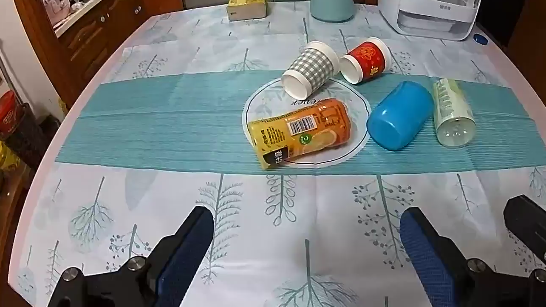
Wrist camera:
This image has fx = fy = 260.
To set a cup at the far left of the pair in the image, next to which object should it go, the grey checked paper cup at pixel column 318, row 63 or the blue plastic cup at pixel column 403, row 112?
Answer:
the grey checked paper cup
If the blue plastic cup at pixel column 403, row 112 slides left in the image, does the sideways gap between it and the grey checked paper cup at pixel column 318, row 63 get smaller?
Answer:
yes
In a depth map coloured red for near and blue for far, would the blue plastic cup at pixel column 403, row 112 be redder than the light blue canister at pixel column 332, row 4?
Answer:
yes
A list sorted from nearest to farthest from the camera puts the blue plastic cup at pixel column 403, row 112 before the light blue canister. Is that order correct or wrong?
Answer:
correct
